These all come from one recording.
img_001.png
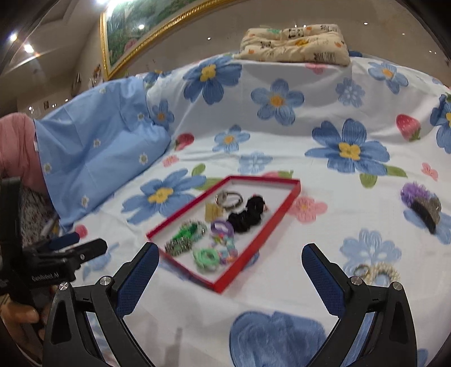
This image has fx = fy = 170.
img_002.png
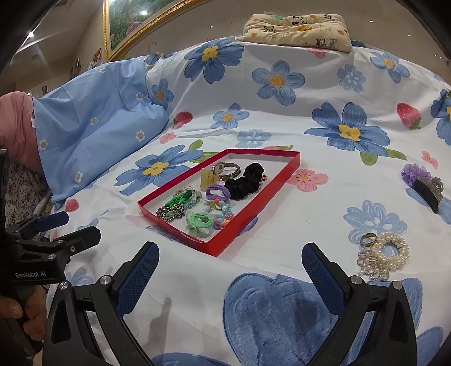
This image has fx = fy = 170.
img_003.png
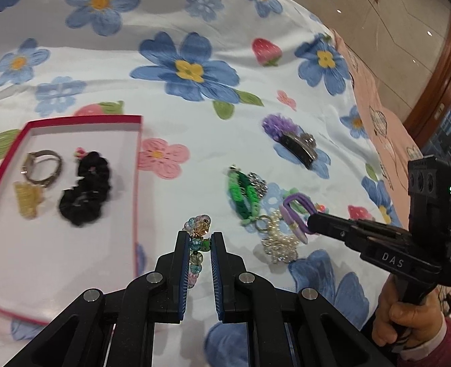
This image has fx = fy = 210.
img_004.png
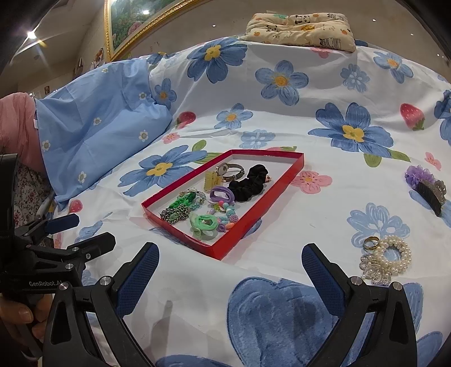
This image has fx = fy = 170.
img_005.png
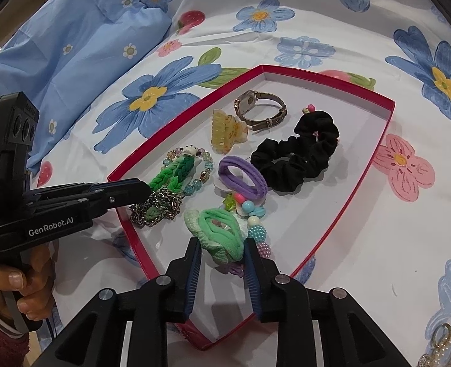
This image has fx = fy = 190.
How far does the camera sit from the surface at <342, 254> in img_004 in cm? 16.0 cm
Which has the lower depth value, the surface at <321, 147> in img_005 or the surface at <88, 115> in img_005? the surface at <321, 147> in img_005
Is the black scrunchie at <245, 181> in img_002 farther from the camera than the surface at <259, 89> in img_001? no
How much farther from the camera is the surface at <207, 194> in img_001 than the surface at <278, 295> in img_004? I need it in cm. 32.4 cm
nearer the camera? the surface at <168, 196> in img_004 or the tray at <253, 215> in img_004 the tray at <253, 215> in img_004
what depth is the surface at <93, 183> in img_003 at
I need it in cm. 19.9 cm
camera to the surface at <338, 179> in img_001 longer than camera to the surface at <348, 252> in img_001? yes
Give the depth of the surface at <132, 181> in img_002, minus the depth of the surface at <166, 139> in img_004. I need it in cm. -20.9 cm
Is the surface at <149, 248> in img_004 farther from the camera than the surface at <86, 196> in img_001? no
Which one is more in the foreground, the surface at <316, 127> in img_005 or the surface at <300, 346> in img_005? the surface at <300, 346> in img_005
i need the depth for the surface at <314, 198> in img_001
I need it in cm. 32.9 cm
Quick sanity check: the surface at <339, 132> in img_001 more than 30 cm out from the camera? yes
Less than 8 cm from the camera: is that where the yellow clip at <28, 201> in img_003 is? no
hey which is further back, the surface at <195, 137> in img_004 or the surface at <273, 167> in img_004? the surface at <195, 137> in img_004
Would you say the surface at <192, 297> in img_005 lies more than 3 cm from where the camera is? yes
